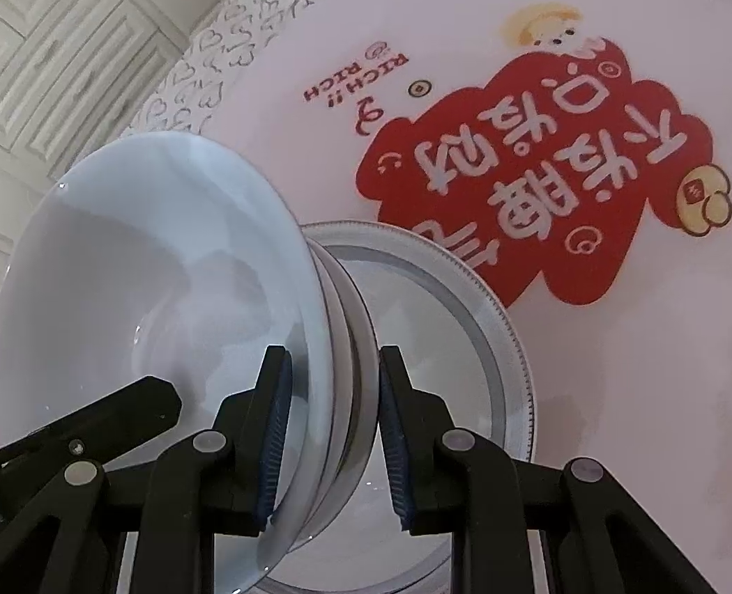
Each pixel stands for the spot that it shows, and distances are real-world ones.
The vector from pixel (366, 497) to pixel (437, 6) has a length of 356 millimetres.
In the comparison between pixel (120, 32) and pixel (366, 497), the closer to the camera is pixel (366, 497).
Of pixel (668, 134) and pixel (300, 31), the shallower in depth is pixel (668, 134).
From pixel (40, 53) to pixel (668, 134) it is 1832 millimetres.
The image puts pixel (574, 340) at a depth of 196 millimetres.
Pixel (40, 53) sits 1069 millimetres from the camera.
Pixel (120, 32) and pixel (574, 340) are 1862 millimetres apart.
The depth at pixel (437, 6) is 292 millimetres.
